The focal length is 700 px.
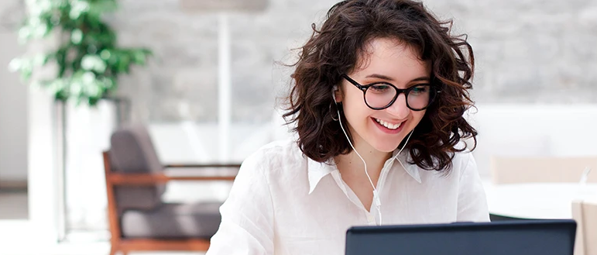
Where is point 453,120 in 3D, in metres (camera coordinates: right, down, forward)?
(0.27, -0.01, 1.20)

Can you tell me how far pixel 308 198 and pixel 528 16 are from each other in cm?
420

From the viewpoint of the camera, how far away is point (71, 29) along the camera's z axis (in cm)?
477

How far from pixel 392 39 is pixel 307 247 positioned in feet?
1.31

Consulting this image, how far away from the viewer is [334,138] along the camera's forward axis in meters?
1.27

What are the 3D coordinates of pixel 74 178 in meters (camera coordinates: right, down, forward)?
(-1.58, 0.36, 4.92)

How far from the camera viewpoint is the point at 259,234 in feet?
3.96

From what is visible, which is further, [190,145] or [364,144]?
[190,145]

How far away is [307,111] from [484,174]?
3469 millimetres

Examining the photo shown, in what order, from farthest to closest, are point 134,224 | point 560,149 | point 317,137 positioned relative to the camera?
point 560,149 → point 134,224 → point 317,137

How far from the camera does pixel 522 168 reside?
2910 millimetres

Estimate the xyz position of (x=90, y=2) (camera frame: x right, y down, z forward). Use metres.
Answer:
(-1.39, -0.83, 4.68)

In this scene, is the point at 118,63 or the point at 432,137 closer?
the point at 432,137

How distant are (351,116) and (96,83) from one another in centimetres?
378

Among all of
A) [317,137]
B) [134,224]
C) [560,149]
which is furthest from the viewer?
[560,149]

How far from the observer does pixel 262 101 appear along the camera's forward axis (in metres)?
5.24

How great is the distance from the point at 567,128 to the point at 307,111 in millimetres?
3729

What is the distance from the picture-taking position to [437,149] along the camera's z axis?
127 centimetres

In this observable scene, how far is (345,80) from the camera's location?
122cm

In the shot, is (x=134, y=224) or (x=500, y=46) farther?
(x=500, y=46)

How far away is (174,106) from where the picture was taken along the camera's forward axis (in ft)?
17.2

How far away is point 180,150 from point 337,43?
160 inches

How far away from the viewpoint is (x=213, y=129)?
17.0 feet
